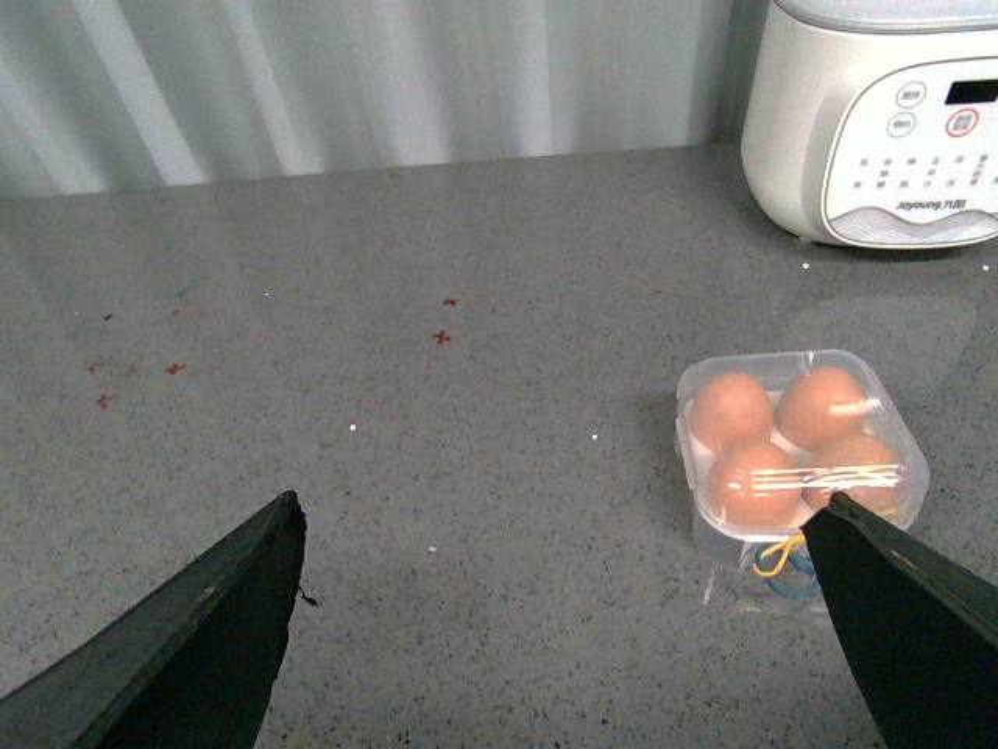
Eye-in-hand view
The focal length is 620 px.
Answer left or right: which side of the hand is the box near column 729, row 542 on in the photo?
right
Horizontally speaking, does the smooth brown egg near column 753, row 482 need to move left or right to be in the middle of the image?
left
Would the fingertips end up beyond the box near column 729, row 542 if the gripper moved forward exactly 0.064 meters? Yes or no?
No
